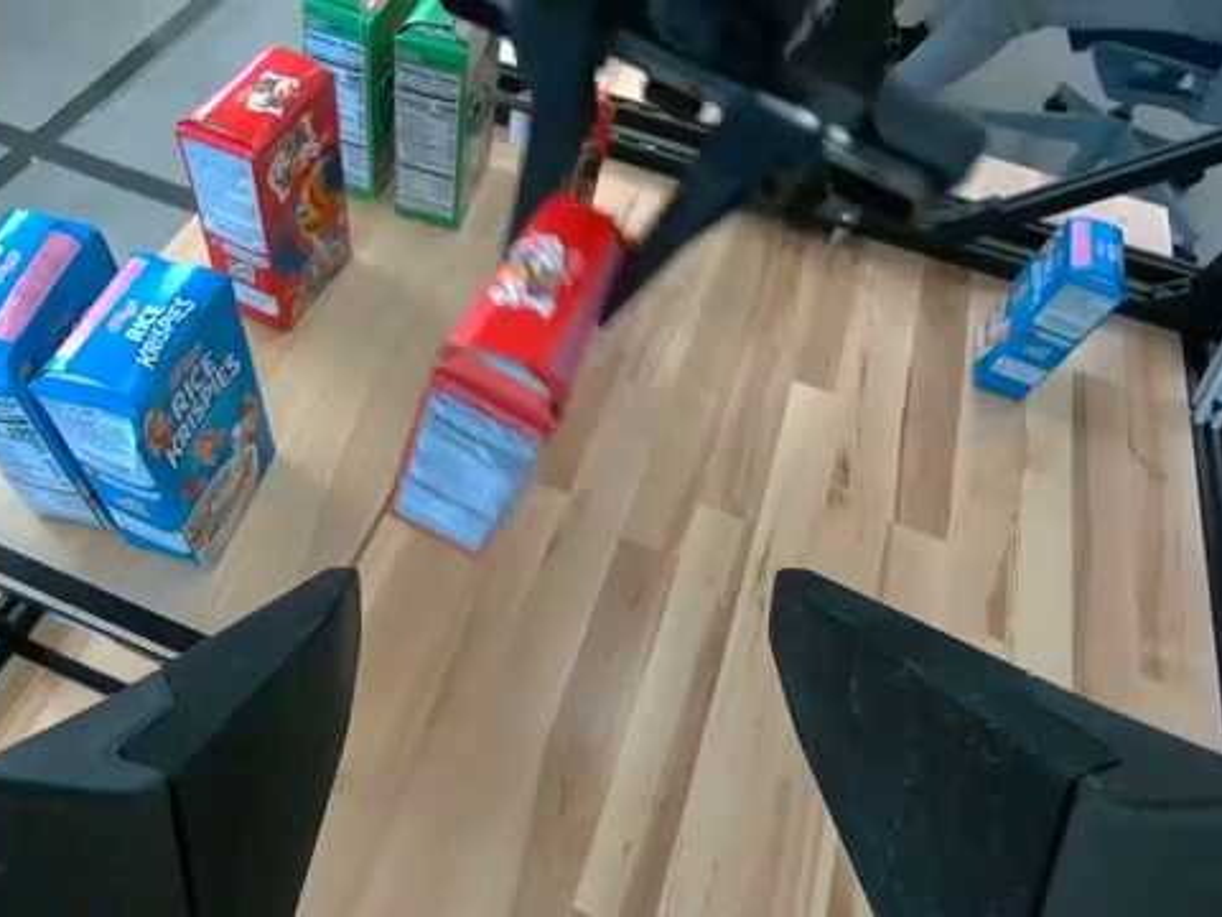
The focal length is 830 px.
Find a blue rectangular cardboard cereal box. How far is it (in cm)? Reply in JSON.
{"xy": [148, 383], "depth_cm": 28.9}
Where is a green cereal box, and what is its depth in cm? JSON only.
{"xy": [441, 49], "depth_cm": 42.0}
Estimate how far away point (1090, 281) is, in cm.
57.4
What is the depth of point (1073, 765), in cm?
5.9
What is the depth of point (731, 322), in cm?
69.6
